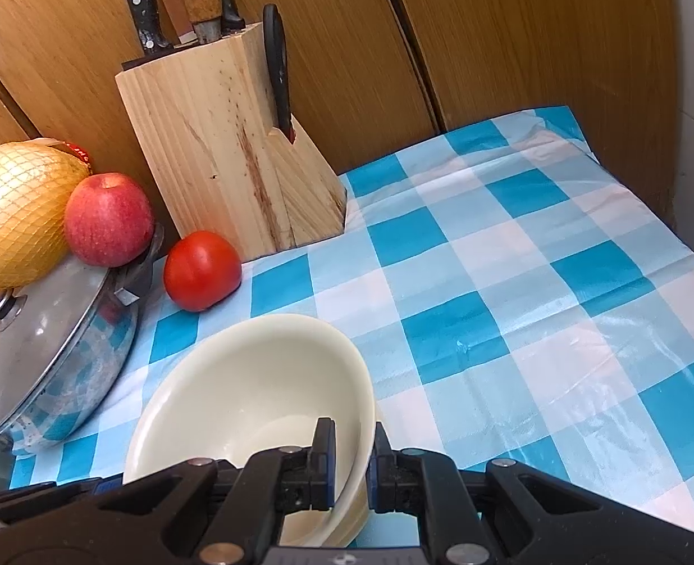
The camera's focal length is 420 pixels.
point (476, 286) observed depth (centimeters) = 28
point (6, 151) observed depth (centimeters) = 27
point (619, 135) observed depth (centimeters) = 44
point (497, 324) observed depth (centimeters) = 25
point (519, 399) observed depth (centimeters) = 21
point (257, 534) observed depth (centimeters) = 6
